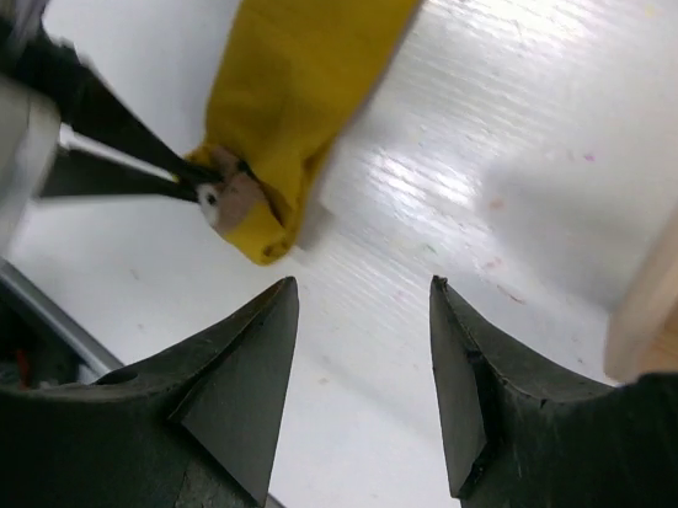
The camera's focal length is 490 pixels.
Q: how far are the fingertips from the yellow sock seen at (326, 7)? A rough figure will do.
0.14 meters
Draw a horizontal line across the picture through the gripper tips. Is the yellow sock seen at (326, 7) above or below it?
above
